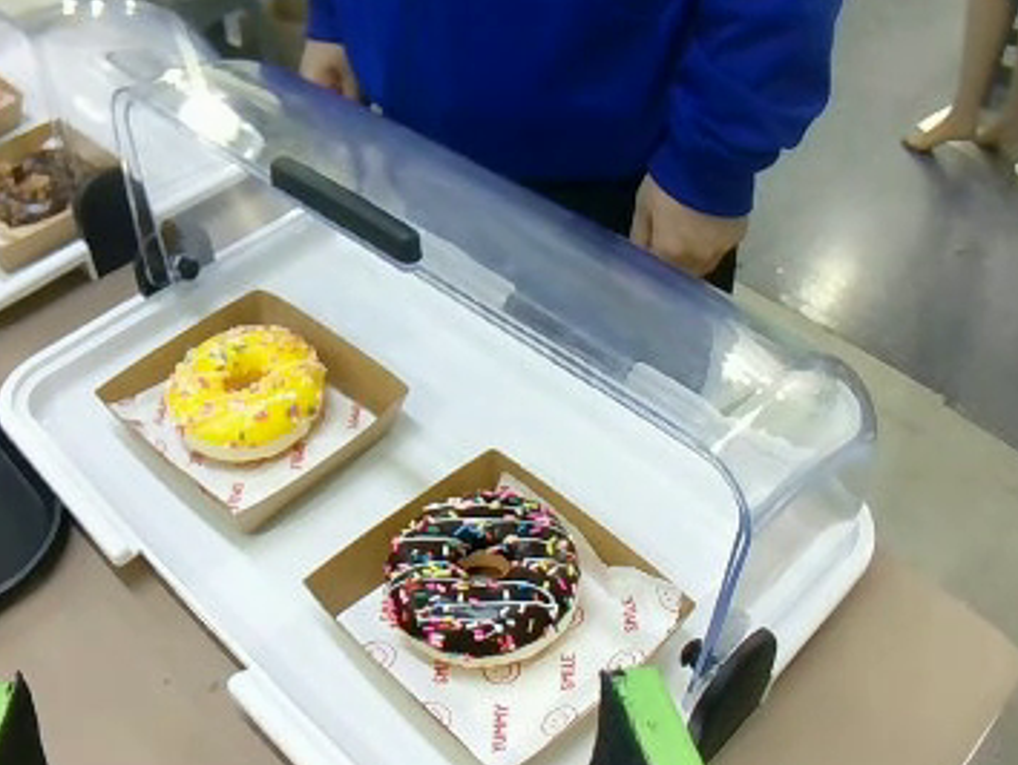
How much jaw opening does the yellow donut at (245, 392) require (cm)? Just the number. 9.1
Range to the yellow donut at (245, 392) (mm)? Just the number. 585
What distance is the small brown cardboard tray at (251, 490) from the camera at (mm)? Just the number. 567
